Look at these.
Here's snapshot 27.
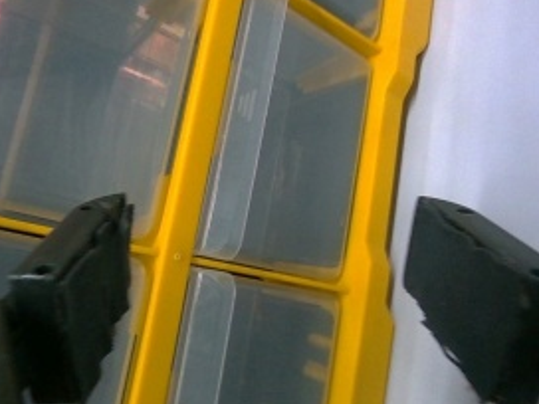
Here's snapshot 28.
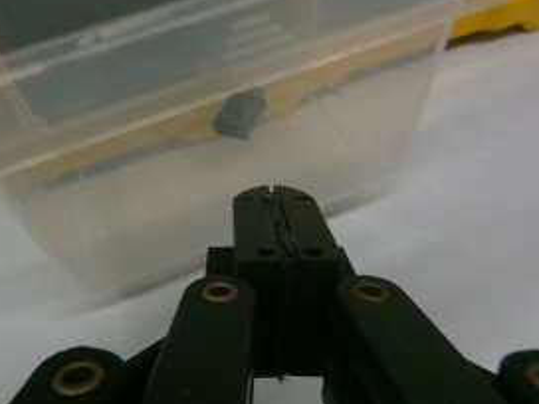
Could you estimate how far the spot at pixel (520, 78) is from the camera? 0.219 m
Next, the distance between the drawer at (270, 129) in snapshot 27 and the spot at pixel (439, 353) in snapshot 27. 0.118 m
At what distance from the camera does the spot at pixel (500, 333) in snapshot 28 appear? 0.141 m
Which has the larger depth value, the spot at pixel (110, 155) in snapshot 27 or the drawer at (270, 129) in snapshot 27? The drawer at (270, 129) in snapshot 27
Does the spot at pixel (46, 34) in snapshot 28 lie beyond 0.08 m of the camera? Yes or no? Yes
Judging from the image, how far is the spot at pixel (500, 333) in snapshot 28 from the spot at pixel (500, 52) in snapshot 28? 0.157 m
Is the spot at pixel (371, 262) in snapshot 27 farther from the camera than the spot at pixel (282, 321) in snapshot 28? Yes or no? Yes
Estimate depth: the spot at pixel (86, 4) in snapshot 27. 0.139 m
